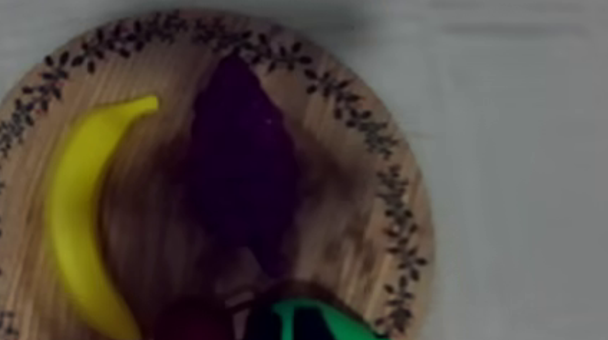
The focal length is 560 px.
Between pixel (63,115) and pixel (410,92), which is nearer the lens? pixel (63,115)
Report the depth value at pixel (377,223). 35.7 cm
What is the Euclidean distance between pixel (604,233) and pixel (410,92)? 20.2 cm
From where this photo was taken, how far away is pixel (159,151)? 33.5 cm
